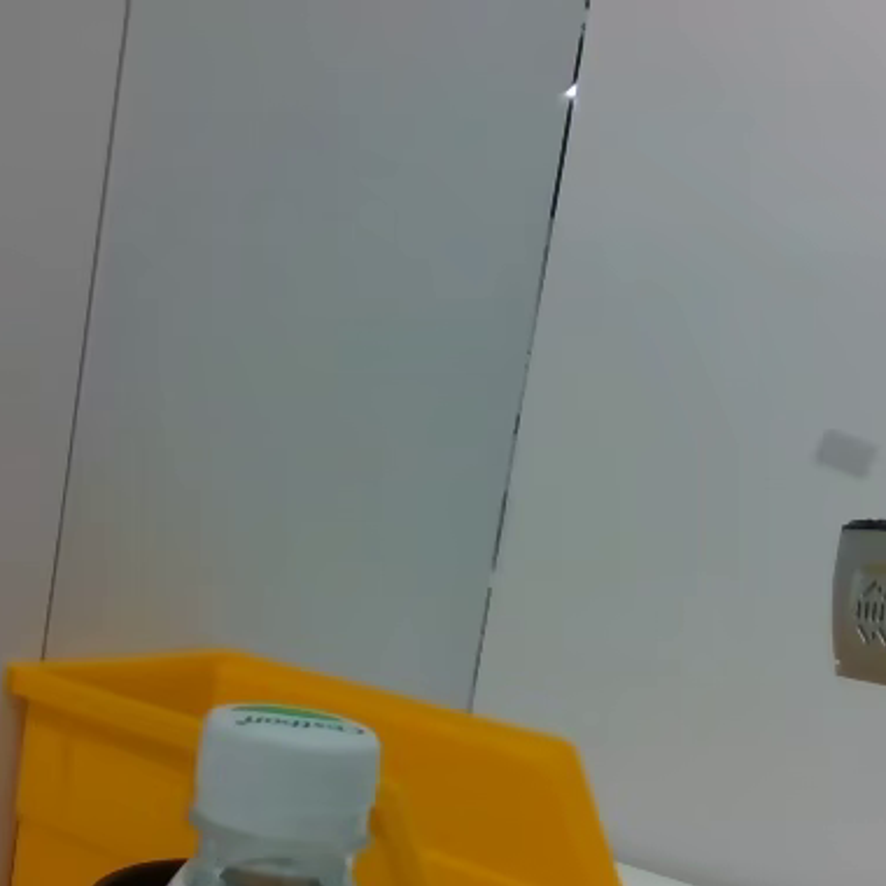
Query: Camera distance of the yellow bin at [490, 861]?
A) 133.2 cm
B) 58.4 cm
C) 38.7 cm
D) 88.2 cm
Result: B
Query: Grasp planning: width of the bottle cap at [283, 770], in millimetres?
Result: 30 mm
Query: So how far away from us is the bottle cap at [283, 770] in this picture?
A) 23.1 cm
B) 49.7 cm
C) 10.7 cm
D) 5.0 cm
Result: A
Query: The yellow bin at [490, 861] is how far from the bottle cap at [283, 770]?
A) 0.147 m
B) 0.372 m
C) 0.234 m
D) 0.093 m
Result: B
